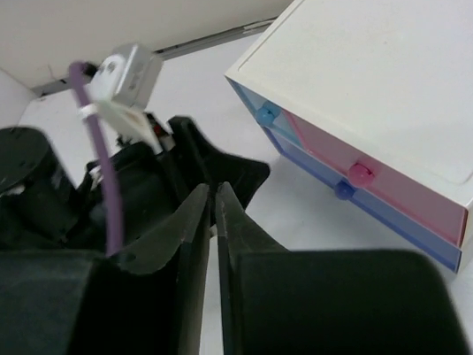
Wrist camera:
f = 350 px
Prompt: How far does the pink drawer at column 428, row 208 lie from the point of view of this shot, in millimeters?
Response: 230

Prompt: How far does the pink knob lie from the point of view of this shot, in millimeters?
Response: 256

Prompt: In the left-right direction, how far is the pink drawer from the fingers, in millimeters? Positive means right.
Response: 139

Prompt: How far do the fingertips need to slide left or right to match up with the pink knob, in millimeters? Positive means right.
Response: 105

